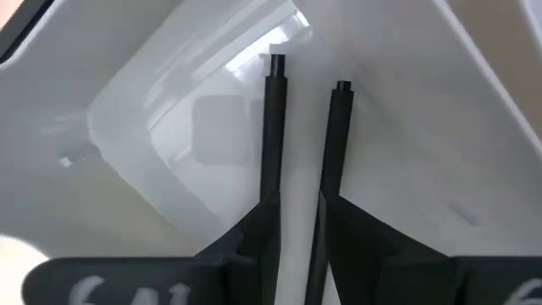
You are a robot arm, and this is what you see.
[request] Range to the surface at (450, 75)?
[reply] 12.3 cm
[request] Does the camera see the surface at (248, 252) at a greater distance than the surface at (91, 61)?
[reply] No
[request] Distance of the surface at (233, 191) from the lens?
[reply] 14.9 cm
[request] Guess how far the surface at (270, 216) is from the lens.
[reply] 8.2 cm
[request] For this image, determine the depth of the surface at (487, 74).
[reply] 12.1 cm
[request] Distance of the surface at (126, 145) from the lens?
[reply] 14.6 cm
